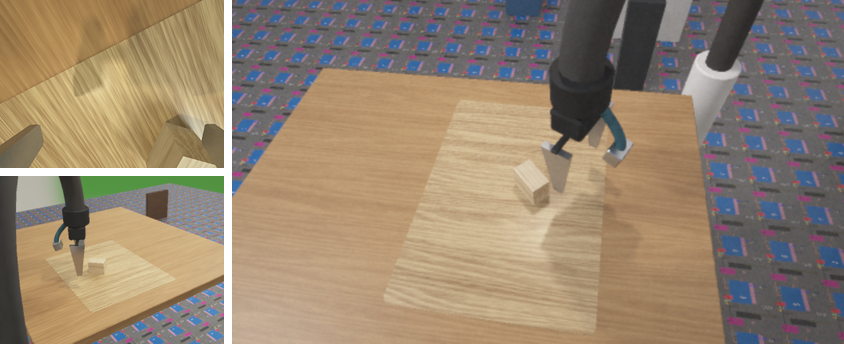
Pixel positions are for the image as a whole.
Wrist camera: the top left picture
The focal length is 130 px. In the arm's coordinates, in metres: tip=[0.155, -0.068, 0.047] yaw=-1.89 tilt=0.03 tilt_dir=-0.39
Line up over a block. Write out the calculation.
Block: pixel (179, 153)
Where the gripper would land: (122, 100)
Error right in the picture ≈ 0.042 m
Error up in the picture ≈ -0.024 m
Picture right, in the arm's axes = (cos(yaw), sin(yaw)) = (cos(-1.89), sin(-1.89)) = (-0.314, -0.949)
Picture up, in the arm's axes = (-sin(yaw), cos(yaw)) = (0.949, -0.314)
Move = error right · picture right + error up · picture up = 0.042 · (-0.314, -0.949) + (-0.024) · (0.949, -0.314) = (-0.036, -0.032) m
New position = tip + move = (0.155, -0.068) + (-0.036, -0.032) = (0.119, -0.100) m
Length of the move = √((-0.036)² + (-0.032)²) = 0.048 m
Lined up already (within 0.02 m)? 0.048 ≥ 0.02, so no
